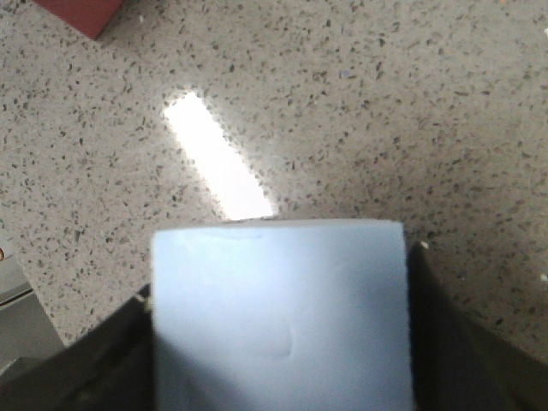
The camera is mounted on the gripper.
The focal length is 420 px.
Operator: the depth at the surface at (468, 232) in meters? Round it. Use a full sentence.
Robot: The surface at (468, 232) has a depth from the camera of 0.15 m.
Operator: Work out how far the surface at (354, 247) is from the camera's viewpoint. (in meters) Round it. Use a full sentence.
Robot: Relative to the camera, the surface at (354, 247) sits at a depth of 0.08 m.
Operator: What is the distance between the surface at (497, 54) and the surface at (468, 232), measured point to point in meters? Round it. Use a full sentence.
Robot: The distance of the surface at (497, 54) from the surface at (468, 232) is about 0.07 m.
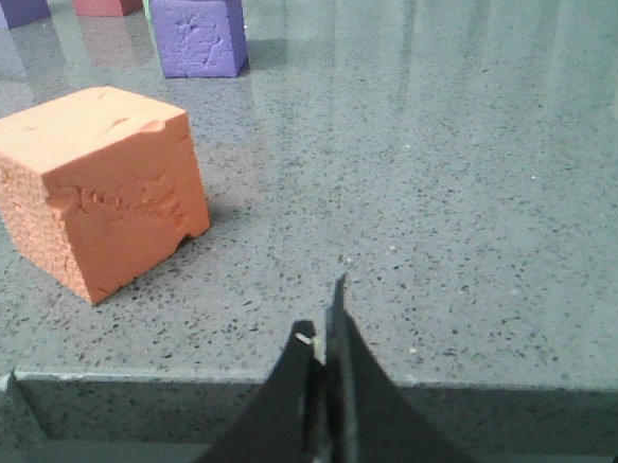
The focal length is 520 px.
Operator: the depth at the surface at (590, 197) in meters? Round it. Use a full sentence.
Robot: The surface at (590, 197) has a depth from the camera of 0.25 m.
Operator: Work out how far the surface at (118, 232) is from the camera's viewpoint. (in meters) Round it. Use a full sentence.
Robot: Relative to the camera, the surface at (118, 232) sits at a depth of 0.20 m.
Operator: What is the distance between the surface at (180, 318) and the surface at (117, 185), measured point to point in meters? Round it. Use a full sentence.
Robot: The distance of the surface at (180, 318) from the surface at (117, 185) is about 0.05 m.
